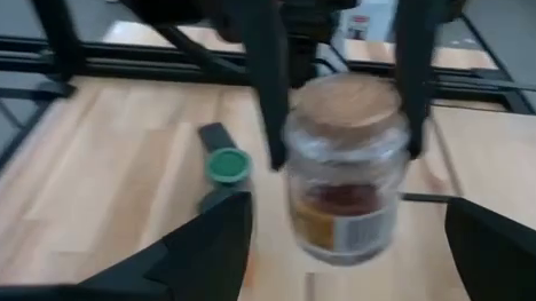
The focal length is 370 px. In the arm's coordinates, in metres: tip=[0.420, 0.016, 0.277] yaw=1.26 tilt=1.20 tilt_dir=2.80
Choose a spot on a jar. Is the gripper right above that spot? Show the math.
Jar: at (341, 173)
Going straight down, the gripper lands at: (347, 231)
Offset right in the picture ≈ -0.004 m
Offset up in the picture ≈ 0.007 m
Picture right, in the arm's axes = (cos(yaw), sin(yaw)) = (cos(1.26), sin(1.26)) = (0.306, 0.952)
Picture up, in the arm's axes = (-sin(yaw), cos(yaw)) = (-0.952, 0.306)
Move = offset right × picture right + offset up × picture up = -0.004 × (0.306, 0.952) + 0.007 × (-0.952, 0.306) = (-0.008, -0.002) m
Goal = tip + move = (0.420, 0.016) + (-0.008, -0.002) = (0.412, 0.014) m
Distance to move = √((-0.008)² + (-0.002)²) = 0.008 m
Lined up (within 0.02 m)? 0.008 < 0.02, so yes
